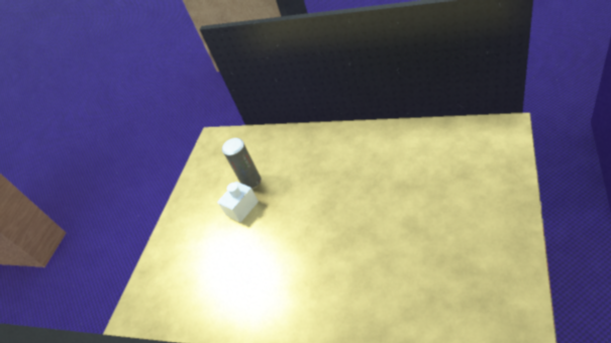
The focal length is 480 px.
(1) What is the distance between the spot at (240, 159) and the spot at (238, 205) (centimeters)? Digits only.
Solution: 11
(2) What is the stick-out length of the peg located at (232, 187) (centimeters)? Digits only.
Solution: 3
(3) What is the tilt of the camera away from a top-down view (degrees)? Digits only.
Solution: 45
